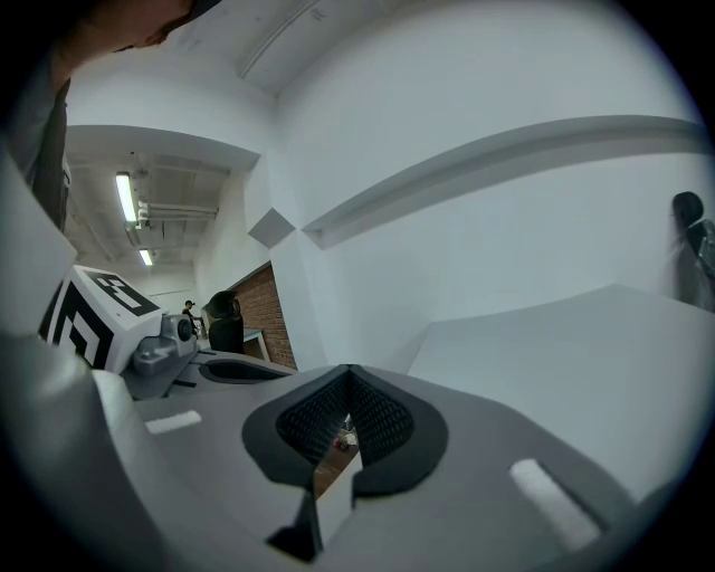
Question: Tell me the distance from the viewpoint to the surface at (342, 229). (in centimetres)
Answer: It's roughly 103.8 centimetres from the lens.

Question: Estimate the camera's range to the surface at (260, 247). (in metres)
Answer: It's 1.451 metres away.

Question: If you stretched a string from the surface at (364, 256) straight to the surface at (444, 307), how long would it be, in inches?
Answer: Approximately 20.3 inches.

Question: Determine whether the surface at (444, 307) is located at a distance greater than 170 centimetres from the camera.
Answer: nope

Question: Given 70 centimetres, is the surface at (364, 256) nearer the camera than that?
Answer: nope

